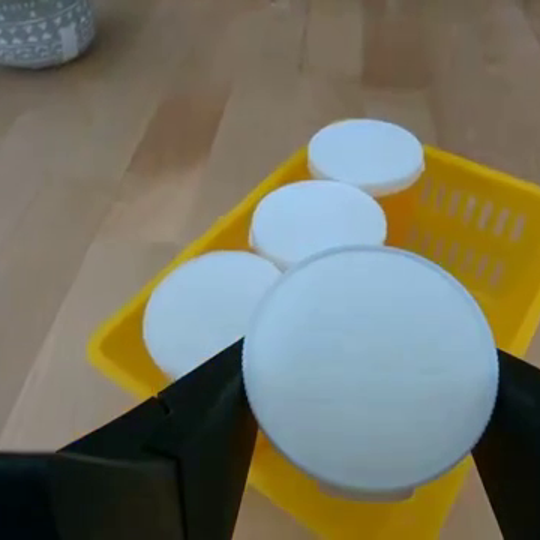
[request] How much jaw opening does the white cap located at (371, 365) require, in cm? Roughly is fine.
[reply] 4 centimeters
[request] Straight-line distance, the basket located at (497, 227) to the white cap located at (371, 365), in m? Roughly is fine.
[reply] 0.14 meters
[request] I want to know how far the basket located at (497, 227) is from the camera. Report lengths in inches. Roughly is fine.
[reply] 8 inches
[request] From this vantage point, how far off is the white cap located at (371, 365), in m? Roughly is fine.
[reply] 0.08 meters
